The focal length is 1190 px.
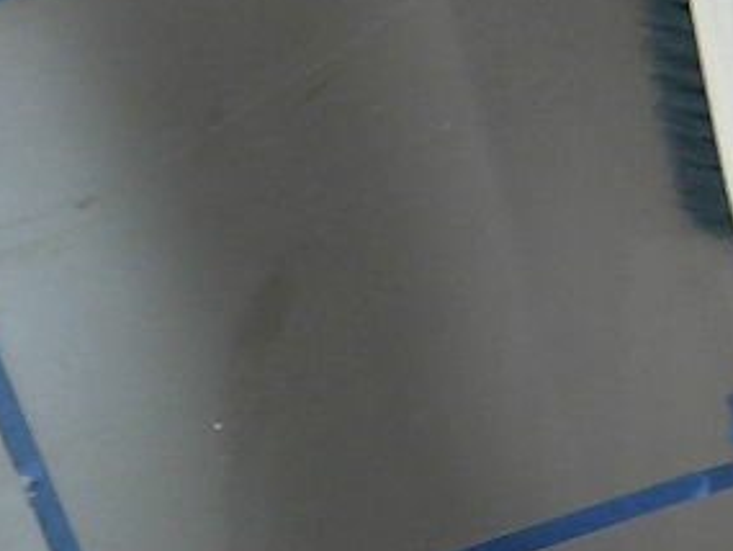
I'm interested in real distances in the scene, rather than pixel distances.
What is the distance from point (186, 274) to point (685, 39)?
6.93 inches

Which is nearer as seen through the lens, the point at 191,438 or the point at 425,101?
the point at 425,101

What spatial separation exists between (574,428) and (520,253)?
0.223 feet

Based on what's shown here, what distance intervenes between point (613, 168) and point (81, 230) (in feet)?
0.571

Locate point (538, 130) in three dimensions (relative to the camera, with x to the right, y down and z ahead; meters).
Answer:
(0.055, -0.047, 0.388)

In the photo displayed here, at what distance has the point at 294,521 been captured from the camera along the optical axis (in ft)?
1.384

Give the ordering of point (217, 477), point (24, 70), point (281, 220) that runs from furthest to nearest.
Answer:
point (217, 477) → point (281, 220) → point (24, 70)

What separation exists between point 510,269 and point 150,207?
0.397ft

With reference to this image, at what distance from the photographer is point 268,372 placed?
0.402 m

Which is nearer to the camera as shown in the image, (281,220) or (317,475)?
(281,220)

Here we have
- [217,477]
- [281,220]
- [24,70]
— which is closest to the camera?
[24,70]

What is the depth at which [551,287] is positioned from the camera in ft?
1.334

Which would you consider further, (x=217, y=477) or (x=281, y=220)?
(x=217, y=477)

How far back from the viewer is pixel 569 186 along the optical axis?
39.6cm

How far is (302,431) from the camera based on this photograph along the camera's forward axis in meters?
0.411

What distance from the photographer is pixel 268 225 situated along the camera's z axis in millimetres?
386

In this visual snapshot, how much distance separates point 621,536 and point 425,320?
0.111 m

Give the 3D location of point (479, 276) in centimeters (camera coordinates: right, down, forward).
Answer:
(3.7, 0.0, 40.2)

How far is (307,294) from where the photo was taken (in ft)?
1.297

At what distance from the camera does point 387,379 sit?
410 millimetres

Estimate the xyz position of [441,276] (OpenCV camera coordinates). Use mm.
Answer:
(25, 0, 400)

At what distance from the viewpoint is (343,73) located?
373 mm

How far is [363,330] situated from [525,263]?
58 mm
